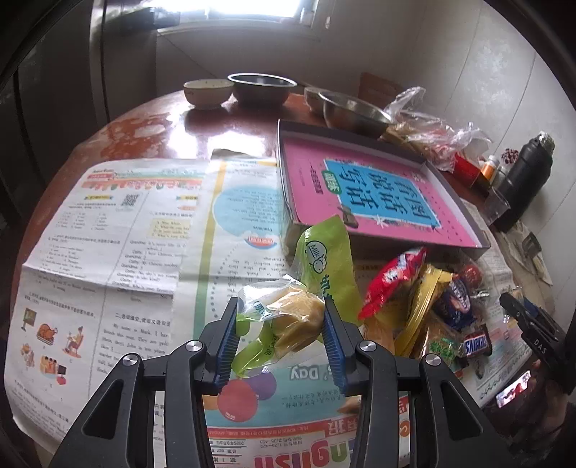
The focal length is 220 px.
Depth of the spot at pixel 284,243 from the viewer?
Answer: Approx. 18.7 cm.
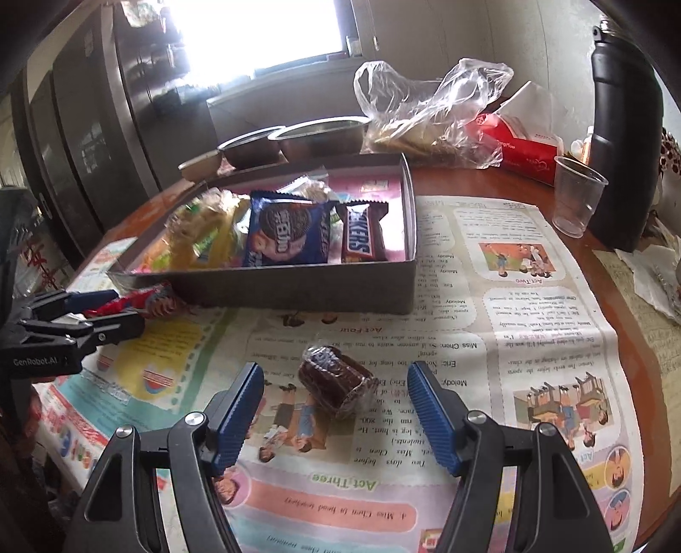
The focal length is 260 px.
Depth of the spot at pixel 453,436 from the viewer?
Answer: Approx. 6.6 cm.
